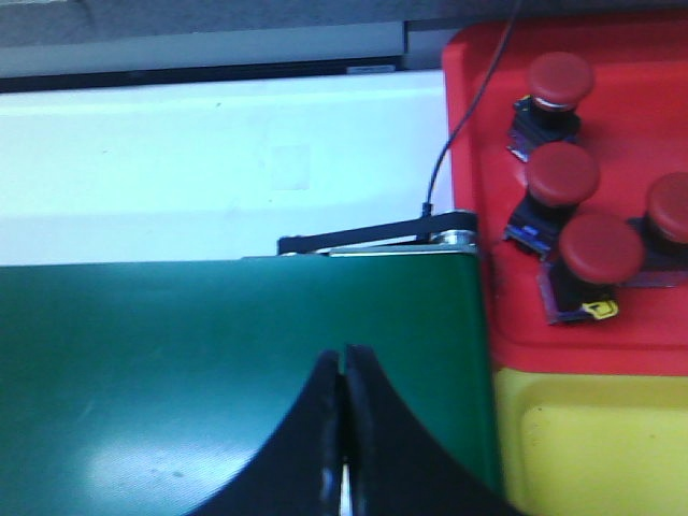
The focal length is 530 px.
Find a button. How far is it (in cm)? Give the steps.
Location: (600, 247)
Opposite edges: (601, 214), (601, 284)
Span in pixels = 284 − 214 = 70 px
Actual span ≈ 3.6 cm
Depth = focal length × actual span / span in pixels = 530 × 3.6 / 70 = 27.3 cm
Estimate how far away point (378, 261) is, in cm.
27.4
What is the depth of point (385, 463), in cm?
7.1
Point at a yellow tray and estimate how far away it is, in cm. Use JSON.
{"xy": [596, 445], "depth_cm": 28.8}
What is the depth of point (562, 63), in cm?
30.9
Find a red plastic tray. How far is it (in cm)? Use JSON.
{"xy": [634, 113], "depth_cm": 38.1}
